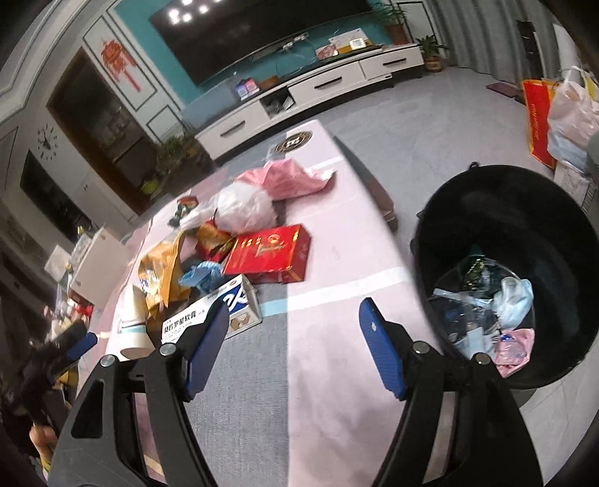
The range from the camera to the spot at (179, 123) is 176.5 cm.
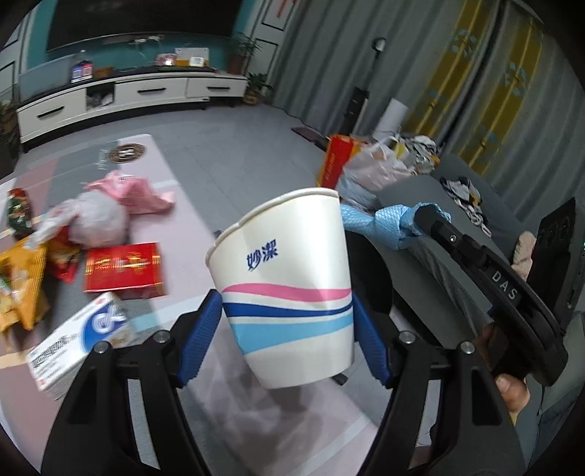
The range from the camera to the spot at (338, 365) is 8.5 cm.
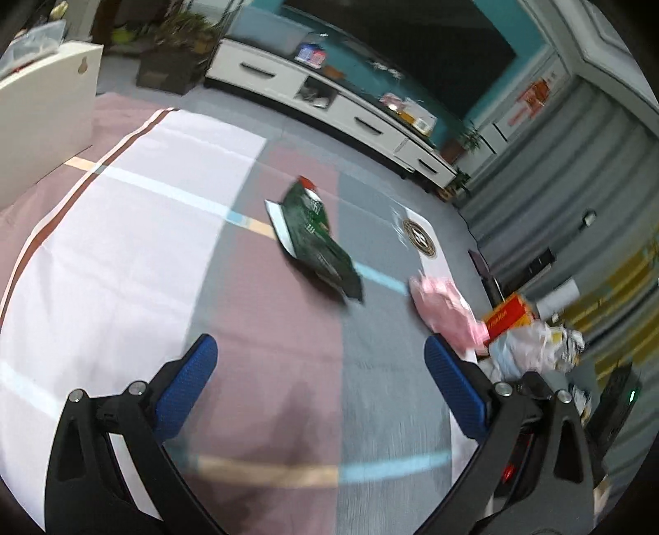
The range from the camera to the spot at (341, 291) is 24.0 cm.
